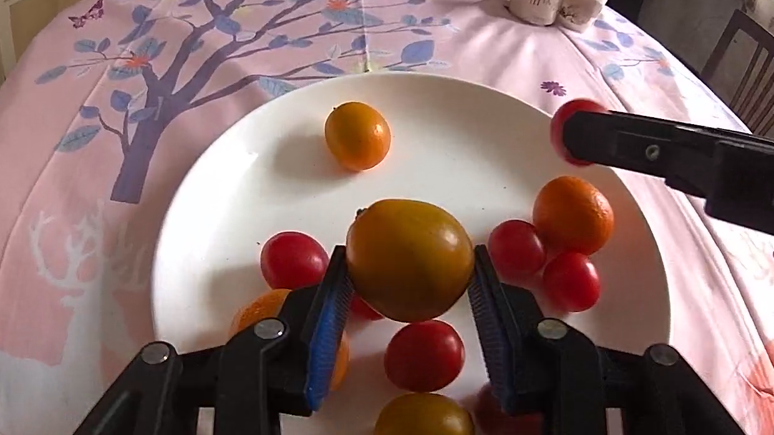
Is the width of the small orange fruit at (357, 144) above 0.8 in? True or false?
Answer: true
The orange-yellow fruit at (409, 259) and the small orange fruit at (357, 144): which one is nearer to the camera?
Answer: orange-yellow fruit
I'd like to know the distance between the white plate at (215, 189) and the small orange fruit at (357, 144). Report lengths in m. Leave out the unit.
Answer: 0.081
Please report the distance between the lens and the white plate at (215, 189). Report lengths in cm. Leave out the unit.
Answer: 17.9
